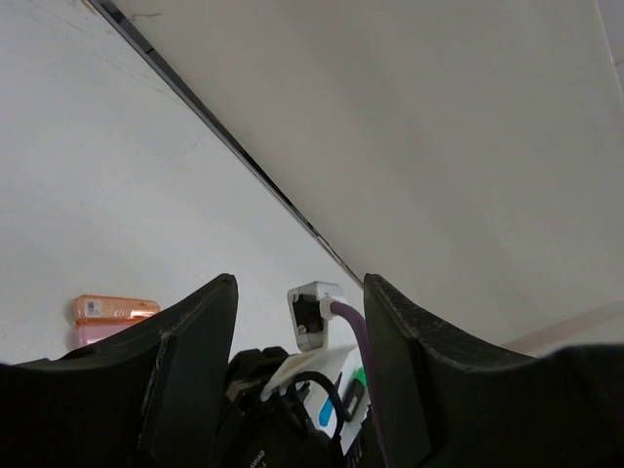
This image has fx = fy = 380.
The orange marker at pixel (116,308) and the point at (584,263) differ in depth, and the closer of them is the orange marker at pixel (116,308).
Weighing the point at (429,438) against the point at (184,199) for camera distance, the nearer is the point at (429,438).
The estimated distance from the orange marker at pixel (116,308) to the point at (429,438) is 36.9 centimetres.
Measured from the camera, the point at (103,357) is 7.0 centimetres away.
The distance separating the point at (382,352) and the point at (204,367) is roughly 4.9 centimetres.
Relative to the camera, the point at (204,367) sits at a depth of 10.5 centimetres.
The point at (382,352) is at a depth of 10.6 centimetres.
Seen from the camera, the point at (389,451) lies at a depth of 10.0 centimetres.
